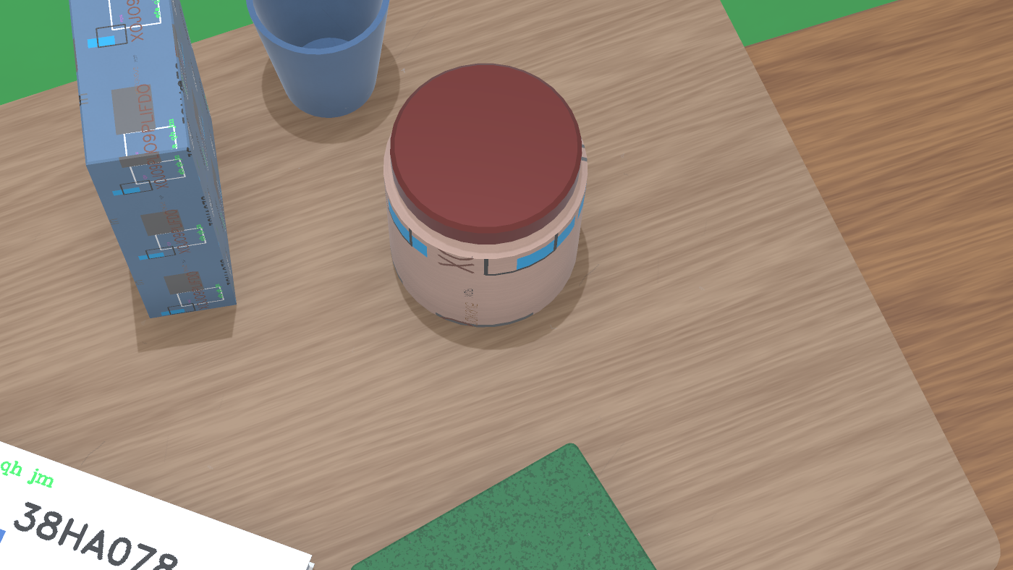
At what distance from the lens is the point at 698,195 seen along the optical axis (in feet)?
2.86

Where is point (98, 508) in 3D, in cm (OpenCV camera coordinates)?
(-17.7, 9.7, 78.8)

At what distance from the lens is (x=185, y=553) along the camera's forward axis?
2.563 feet

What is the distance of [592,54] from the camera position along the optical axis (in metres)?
0.90

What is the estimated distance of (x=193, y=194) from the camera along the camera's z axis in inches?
28.98

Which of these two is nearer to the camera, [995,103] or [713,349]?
[713,349]

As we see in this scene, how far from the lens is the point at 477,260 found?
0.77 m

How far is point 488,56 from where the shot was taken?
2.954 feet

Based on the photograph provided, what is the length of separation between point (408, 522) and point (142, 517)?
0.380 feet

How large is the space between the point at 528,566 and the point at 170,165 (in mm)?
222

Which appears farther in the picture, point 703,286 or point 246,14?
point 246,14

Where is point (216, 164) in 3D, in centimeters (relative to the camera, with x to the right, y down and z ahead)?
(-13.8, -5.7, 86.4)

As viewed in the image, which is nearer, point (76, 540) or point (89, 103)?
point (89, 103)

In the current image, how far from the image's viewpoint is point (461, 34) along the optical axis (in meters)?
0.91

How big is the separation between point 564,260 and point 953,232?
0.20 m

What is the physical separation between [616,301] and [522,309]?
5.0cm

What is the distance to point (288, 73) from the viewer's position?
84.3 cm
